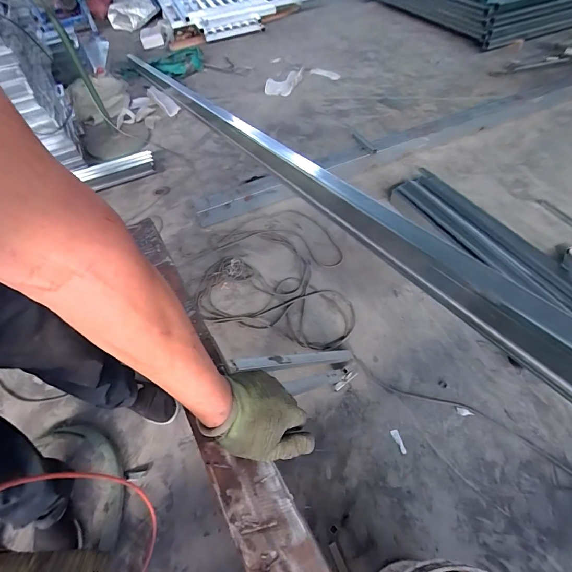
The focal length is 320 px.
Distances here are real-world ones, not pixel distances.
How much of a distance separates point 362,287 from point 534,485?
30.96 inches

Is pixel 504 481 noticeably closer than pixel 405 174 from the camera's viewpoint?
Yes

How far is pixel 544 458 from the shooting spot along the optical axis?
935 mm

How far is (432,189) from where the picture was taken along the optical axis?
159.1 centimetres

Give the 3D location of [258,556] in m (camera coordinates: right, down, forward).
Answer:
(-0.030, 0.297, 0.355)

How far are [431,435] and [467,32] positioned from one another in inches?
96.72

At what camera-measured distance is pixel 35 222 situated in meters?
0.199

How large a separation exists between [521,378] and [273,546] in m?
1.069

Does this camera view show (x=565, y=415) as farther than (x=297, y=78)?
No

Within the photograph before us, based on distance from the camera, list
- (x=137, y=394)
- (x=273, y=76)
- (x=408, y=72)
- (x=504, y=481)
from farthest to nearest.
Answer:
(x=273, y=76)
(x=408, y=72)
(x=137, y=394)
(x=504, y=481)

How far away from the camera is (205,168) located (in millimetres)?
1909

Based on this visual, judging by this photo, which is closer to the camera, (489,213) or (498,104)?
(489,213)

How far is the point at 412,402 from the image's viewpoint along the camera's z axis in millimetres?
1060

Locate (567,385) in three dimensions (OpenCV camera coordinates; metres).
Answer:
(0.396, 0.140, 0.456)

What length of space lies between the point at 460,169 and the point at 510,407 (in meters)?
1.223

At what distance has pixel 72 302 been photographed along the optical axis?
0.249 metres

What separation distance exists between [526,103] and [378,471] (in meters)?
2.163

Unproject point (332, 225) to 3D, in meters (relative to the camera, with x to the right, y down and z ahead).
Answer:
(0.210, -0.274, 1.470)

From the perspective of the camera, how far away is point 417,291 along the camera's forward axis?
128.8cm

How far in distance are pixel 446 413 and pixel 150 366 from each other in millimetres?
1021

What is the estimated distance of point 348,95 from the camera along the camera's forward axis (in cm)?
229.0

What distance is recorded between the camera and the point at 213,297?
1.368 m

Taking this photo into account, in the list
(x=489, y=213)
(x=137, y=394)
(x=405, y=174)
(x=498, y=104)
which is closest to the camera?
(x=137, y=394)
